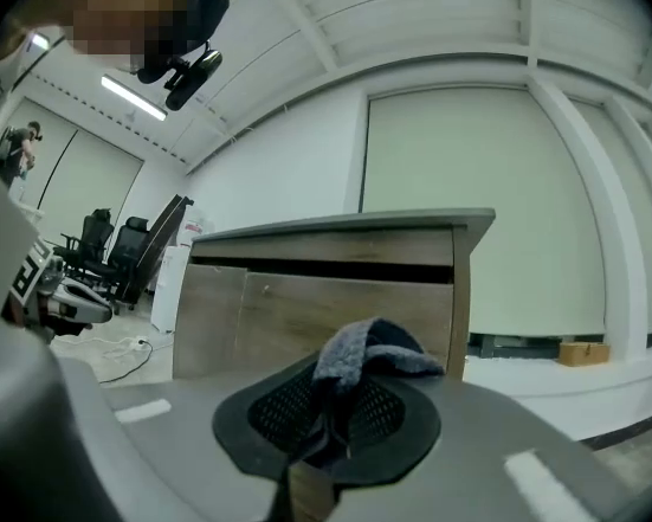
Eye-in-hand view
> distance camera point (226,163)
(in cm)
About 201.3 centimetres.
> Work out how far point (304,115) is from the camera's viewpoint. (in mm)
About 1433 millimetres.
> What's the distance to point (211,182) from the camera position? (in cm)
About 211.0 centimetres.
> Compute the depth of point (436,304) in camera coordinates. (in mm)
About 173 millimetres.
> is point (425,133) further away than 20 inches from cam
Yes.
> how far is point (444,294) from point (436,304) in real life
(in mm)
About 15 millimetres.
